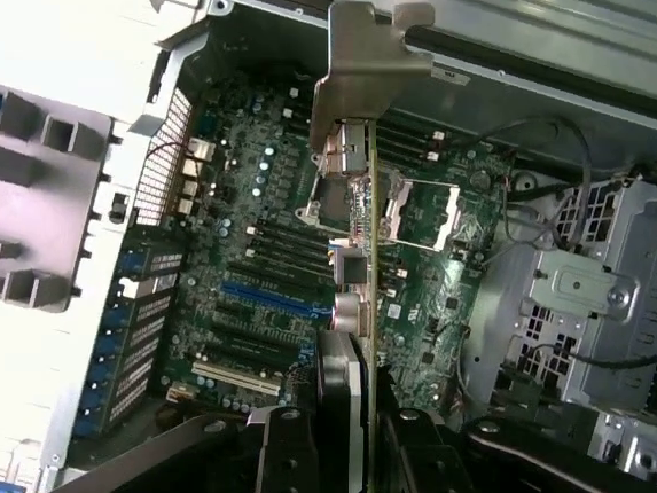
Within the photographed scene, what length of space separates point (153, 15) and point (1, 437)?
460 millimetres

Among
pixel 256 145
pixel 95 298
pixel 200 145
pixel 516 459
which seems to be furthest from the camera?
pixel 256 145

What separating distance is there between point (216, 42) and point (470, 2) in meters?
0.294

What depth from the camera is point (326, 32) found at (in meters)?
0.302

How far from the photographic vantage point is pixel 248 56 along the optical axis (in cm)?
40.2

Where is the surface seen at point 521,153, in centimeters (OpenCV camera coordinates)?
(19.4, -9.4, 45.9)

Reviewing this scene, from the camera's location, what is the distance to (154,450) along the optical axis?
0.088 metres

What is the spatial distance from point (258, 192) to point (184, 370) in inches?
7.47

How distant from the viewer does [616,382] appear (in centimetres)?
37.9

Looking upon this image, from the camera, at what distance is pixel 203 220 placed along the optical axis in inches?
17.04

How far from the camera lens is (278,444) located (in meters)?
0.092

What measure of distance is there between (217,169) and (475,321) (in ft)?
0.989

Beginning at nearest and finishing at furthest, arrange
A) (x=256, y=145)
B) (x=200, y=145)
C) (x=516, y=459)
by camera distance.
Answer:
1. (x=516, y=459)
2. (x=200, y=145)
3. (x=256, y=145)

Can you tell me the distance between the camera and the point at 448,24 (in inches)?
18.44

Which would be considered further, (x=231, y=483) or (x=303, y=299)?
(x=303, y=299)

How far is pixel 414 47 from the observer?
0.298 m

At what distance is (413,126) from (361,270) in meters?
0.335

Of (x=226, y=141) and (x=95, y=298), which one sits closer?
(x=95, y=298)

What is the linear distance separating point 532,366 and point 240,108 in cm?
37.6

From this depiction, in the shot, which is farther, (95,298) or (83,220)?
(83,220)

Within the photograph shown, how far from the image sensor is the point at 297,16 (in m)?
0.292

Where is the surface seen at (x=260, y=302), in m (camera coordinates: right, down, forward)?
(-0.066, 0.054, 0.440)

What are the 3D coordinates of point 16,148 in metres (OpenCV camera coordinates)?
(-0.314, -0.099, 0.442)
